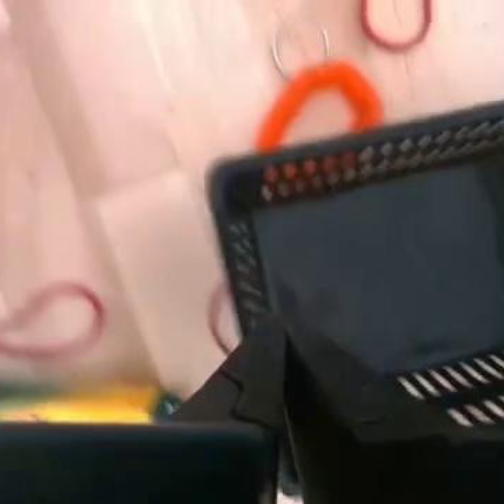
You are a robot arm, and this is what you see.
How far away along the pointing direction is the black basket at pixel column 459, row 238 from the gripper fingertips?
9.7 centimeters or so.
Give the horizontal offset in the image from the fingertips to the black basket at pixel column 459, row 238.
Looks like 8.6 centimeters right.
